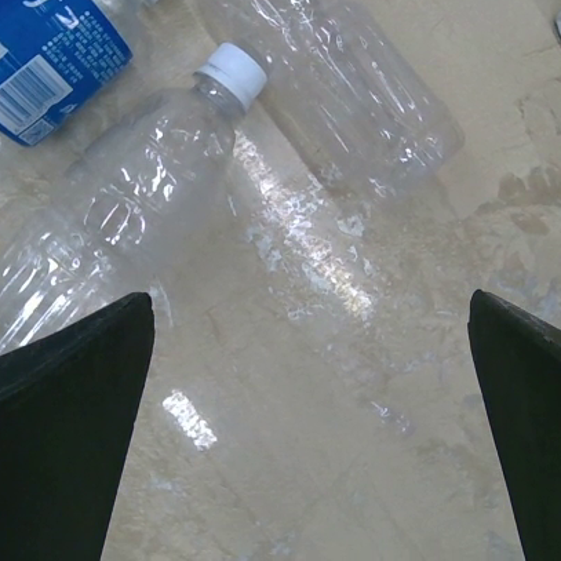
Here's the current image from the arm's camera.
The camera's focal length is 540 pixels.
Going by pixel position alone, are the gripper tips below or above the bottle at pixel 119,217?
Below.
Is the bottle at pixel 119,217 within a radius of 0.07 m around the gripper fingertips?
No.
